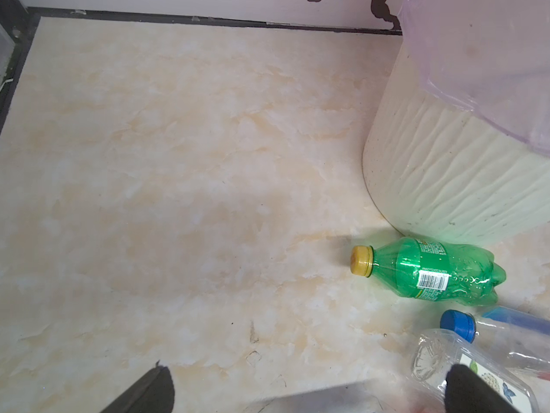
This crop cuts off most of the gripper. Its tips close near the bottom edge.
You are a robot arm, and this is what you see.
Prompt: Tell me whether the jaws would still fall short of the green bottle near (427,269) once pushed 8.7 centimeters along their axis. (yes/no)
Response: yes

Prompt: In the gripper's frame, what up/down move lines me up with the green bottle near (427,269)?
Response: 8.8 centimeters down

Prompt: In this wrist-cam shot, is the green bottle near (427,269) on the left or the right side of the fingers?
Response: right

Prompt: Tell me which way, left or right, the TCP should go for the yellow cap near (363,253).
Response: right

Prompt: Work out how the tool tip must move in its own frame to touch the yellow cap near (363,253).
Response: 6.4 centimeters right, 8.1 centimeters down, 19.7 centimeters forward

